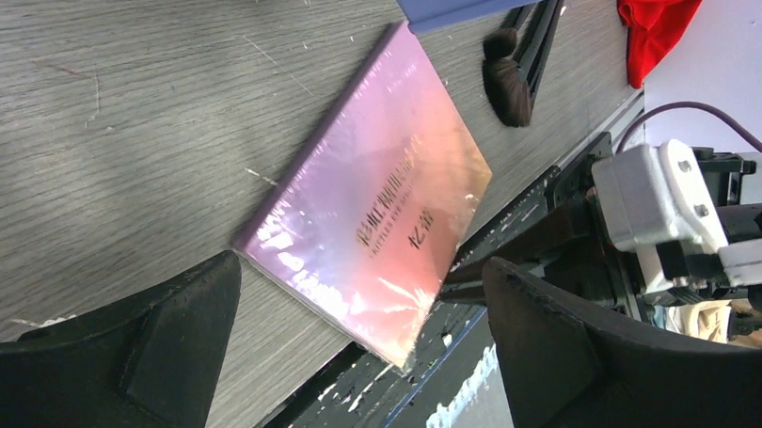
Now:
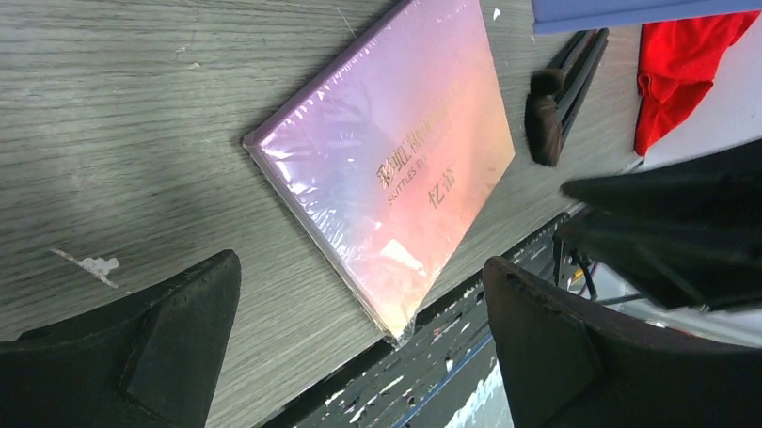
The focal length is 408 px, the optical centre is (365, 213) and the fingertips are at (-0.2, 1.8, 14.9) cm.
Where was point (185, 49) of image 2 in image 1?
[95, 117]
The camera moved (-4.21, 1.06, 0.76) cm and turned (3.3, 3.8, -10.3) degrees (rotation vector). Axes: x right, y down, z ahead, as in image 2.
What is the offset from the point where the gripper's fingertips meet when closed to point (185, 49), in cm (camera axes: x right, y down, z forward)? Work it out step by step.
In image 1: (95, 117)
Lens distortion: small
With the camera's turn undone = (95, 117) rotated by (-3.3, -3.8, 10.3) degrees = (80, 87)
Parallax in x = 80 − 185 = -105 px
Pixels from centre = 80 − 365 = -285 px
Depth = (focal length × move right − pixels from centre × move ahead) / parallax = (408 × (-4.21) − (-285) × 0.76) / (-105) = (-1717.68 − (-216.6)) / (-105) = -1501.08 / (-105) = 14.3 cm
Right of the camera = (x − centre x) × depth / focal length = (185 − 365) × 14.3 / 408 = -6.3 cm
Down from the camera = (y − centre y) × depth / focal length = (49 − 213) × 14.3 / 408 = -5.7 cm
Offset = (right, down, depth) − fingertips = (-6.3, -5.7, 14.3) − (-0.2, 1.8, 14.9) = (-6.1, -7.5, -0.6) cm
Between the fingers? no
